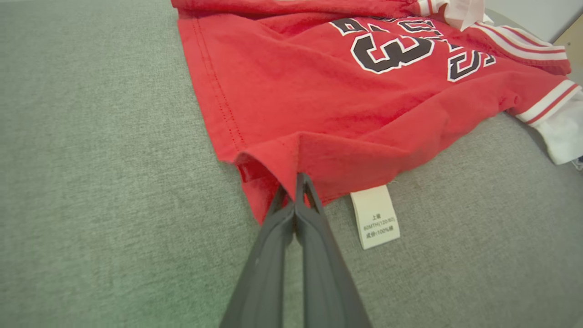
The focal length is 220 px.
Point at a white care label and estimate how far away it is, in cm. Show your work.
Pixel: (375, 216)
Opposite edges: (368, 189), (382, 244)
Span in pixels = sqrt((382 - 368)^2 + (244 - 189)^2) = 57 px
Physical span ≈ 3.1 cm
Distance = focal length * physical span / span in pixels = 220 * 3.1 / 57 = 12.0 cm
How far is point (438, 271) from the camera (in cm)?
11.9
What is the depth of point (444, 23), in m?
0.265
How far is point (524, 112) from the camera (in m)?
0.188
